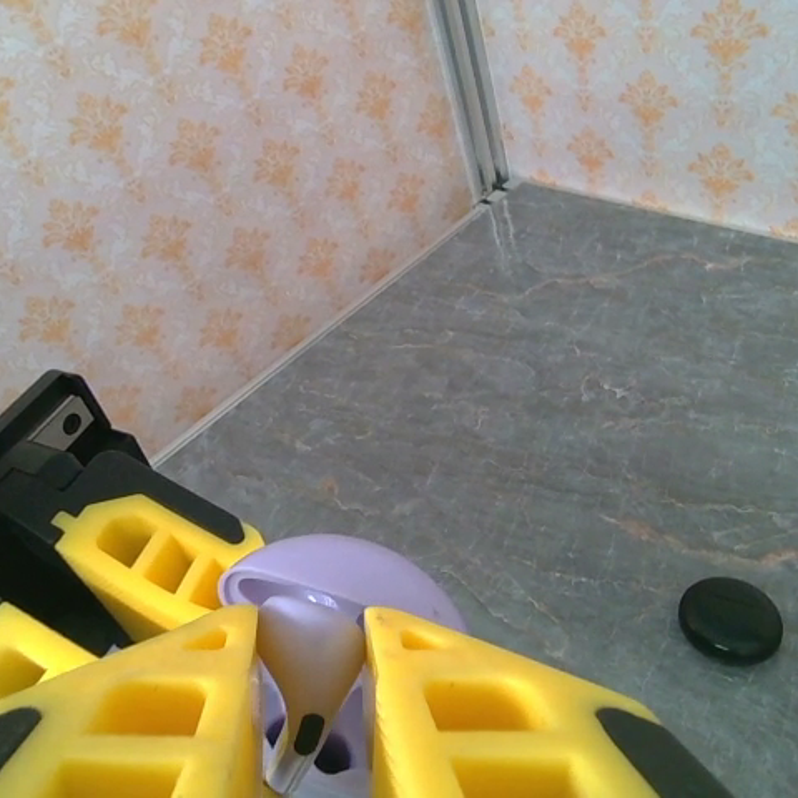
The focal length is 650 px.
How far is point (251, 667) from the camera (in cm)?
7.3
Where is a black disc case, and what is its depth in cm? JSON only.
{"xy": [730, 620], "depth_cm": 35.4}
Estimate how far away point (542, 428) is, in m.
0.52
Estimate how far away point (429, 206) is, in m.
0.83
